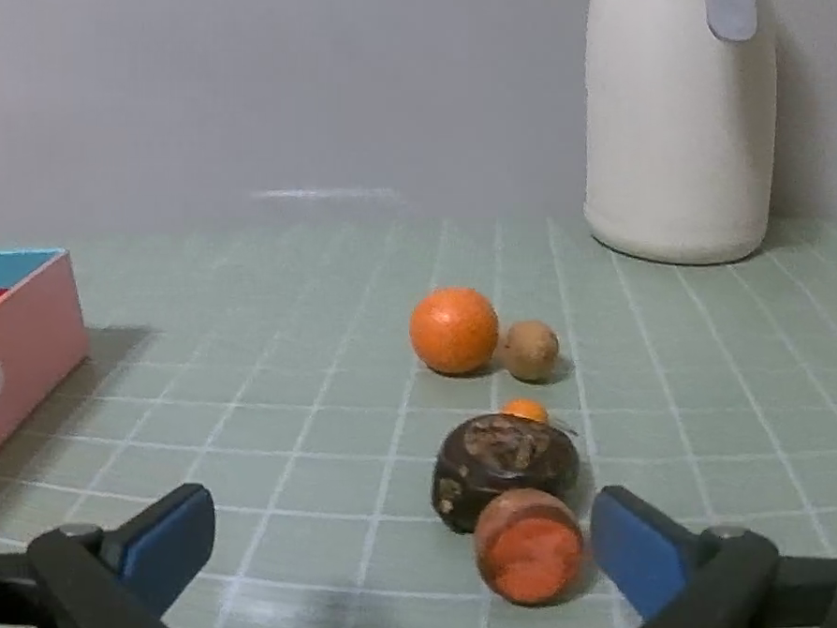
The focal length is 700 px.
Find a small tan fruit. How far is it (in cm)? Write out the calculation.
Pixel: (529, 350)
Edges: (519, 380), (540, 322)
Size in the image = √((540 - 519)² + (380 - 322)²) = 62 px
True size ≈ 2.7 cm
Depth = focal length × true size / size in the image = 700 × 2.7 / 62 = 30.5 cm
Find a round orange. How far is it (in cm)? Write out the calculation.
Pixel: (451, 329)
Edges: (409, 331), (498, 331)
Size in the image = 498 - 409 = 89 px
True size ≈ 3.9 cm
Depth = focal length × true size / size in the image = 700 × 3.9 / 89 = 30.7 cm
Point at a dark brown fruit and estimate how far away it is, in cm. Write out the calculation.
Pixel: (493, 452)
Edges: (433, 489), (568, 438)
Size in the image = √((568 - 433)² + (489 - 438)²) = 144 px
True size ≈ 4.7 cm
Depth = focal length × true size / size in the image = 700 × 4.7 / 144 = 22.8 cm
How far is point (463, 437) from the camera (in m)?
0.225
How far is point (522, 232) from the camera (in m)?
0.497
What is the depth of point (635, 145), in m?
0.405
